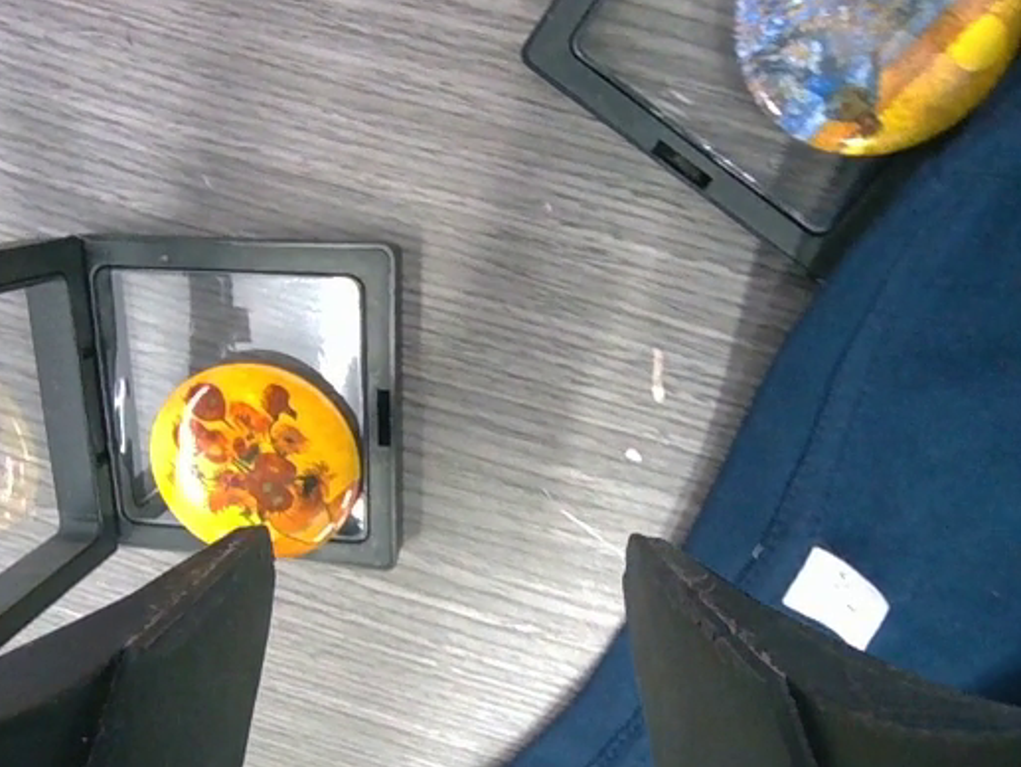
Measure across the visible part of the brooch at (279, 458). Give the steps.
Actual size ≈ 4.4 cm
Opposite edges: (150, 434), (360, 474)
Size in pixels = sqrt((360 - 150)^2 + (474 - 434)^2) = 214 px
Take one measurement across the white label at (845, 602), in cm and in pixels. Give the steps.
Actual size ≈ 2.0 cm
Opposite edges: (798, 574), (881, 623)
Size in pixels = sqrt((881 - 798)^2 + (623 - 574)^2) = 96 px
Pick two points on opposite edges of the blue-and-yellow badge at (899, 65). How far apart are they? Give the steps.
Actual size ≈ 4.1 cm
Opposite edges: (737, 65), (1008, 65)
Size in pixels = 1008 - 737 = 271 px
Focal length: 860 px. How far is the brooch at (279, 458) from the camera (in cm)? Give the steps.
Depth = focal length * actual size / size in pixels = 860 * 4.4 / 214 = 17.7 cm
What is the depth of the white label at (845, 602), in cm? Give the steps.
Depth = focal length * actual size / size in pixels = 860 * 2.0 / 96 = 17.9 cm
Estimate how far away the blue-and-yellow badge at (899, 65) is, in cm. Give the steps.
Depth = focal length * actual size / size in pixels = 860 * 4.1 / 271 = 13.0 cm
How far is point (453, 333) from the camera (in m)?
0.17
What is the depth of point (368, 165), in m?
0.17
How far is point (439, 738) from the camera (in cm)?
20.9
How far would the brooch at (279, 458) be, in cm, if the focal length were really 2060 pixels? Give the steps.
Depth = focal length * actual size / size in pixels = 2060 * 4.4 / 214 = 42.4 cm
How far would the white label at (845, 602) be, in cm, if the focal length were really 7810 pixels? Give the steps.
Depth = focal length * actual size / size in pixels = 7810 * 2.0 / 96 = 162.7 cm
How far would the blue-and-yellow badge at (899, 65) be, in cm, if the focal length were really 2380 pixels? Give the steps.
Depth = focal length * actual size / size in pixels = 2380 * 4.1 / 271 = 36.0 cm
